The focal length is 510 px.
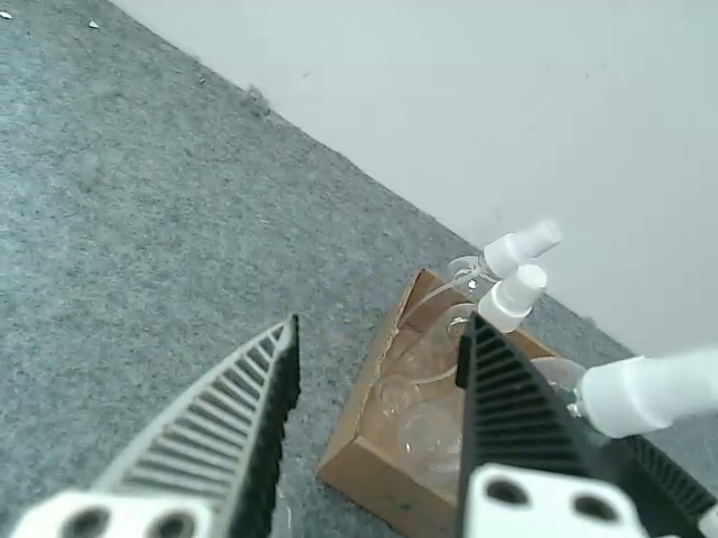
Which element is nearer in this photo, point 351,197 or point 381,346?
point 381,346

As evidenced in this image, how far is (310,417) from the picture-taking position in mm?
284

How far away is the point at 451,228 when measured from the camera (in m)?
0.46

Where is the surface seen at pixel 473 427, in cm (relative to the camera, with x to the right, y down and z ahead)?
(2.1, 2.8, 9.3)

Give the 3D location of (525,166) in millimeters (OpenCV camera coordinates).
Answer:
(158, -99, 473)

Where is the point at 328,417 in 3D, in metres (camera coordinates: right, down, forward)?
(-0.016, 0.083, 0.288)

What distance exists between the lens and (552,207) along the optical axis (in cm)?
48.5

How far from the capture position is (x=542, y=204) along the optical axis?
48.6 centimetres

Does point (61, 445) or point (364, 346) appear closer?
point (61, 445)

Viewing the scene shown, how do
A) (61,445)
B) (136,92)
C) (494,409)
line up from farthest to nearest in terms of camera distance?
(136,92), (61,445), (494,409)

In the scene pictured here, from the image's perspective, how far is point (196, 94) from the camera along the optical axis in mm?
419

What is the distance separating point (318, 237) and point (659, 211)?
30.6 centimetres

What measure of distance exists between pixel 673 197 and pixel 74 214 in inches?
18.20

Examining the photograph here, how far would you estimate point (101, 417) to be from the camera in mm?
241

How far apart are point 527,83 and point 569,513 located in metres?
0.43

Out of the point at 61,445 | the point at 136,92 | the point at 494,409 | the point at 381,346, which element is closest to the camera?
the point at 494,409

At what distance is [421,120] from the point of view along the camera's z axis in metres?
0.49

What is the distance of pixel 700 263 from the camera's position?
18.10 inches

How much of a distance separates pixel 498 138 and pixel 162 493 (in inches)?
17.71

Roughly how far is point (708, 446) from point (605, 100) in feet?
0.97

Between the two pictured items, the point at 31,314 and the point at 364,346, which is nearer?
the point at 31,314

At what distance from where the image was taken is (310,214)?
1.269 feet

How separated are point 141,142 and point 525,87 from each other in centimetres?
31.4
